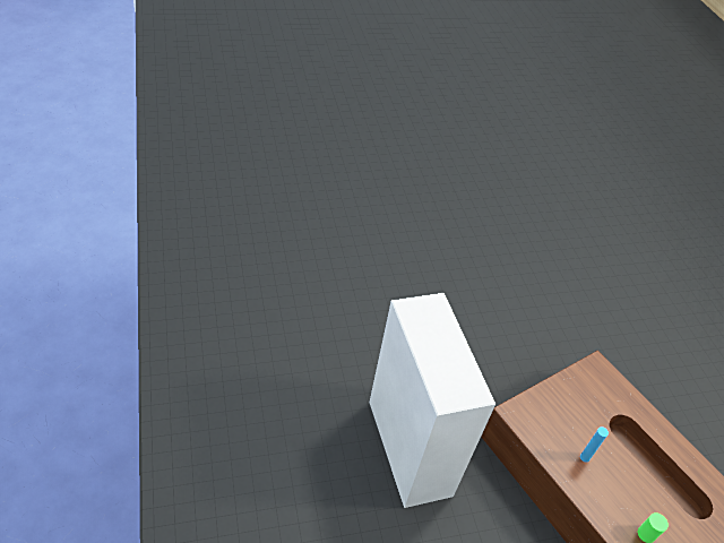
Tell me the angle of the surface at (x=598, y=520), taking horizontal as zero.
1 degree
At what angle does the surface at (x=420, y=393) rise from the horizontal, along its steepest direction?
90 degrees
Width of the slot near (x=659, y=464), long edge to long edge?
2.3 centimeters
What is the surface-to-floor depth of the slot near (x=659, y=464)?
1.4 centimeters
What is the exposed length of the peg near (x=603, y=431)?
3.5 centimeters
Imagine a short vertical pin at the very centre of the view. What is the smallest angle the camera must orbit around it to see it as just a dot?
43 degrees
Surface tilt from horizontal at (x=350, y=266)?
0 degrees
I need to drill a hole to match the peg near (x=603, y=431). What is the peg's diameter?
0.7 centimeters
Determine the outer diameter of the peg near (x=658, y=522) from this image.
1.2 centimeters
